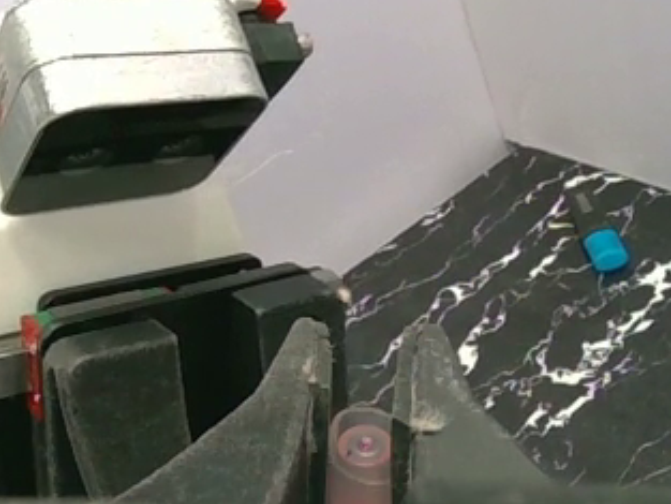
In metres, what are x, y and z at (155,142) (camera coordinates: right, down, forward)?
(-0.030, -0.019, 0.163)

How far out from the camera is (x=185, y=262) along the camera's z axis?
7.49 inches

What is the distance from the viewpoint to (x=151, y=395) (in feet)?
0.543

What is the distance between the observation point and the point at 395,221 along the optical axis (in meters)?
0.888

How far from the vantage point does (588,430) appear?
1.807 feet

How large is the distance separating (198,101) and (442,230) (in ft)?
2.045

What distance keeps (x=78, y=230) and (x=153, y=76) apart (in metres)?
0.040

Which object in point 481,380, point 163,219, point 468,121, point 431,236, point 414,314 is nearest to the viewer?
point 163,219

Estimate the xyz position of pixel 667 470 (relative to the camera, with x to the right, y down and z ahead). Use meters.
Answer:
(0.187, 0.123, 0.508)

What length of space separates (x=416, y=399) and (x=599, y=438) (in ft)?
1.548

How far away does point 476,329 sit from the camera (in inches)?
25.87

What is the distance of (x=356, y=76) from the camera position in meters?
0.820

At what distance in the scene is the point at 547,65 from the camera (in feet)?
2.630

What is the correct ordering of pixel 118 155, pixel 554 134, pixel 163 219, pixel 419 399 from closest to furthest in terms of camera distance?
pixel 419 399 → pixel 118 155 → pixel 163 219 → pixel 554 134

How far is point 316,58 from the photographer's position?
0.793 m

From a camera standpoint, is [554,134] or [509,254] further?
[554,134]

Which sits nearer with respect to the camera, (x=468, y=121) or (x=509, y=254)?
(x=509, y=254)

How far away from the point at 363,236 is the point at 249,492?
79.4cm

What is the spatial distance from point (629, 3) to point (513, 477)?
66.9 cm

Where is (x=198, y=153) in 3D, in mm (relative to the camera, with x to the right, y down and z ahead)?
(-24, -18, 172)

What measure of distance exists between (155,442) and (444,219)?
2.055ft

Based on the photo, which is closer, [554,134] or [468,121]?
[554,134]

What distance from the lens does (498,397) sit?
598 millimetres
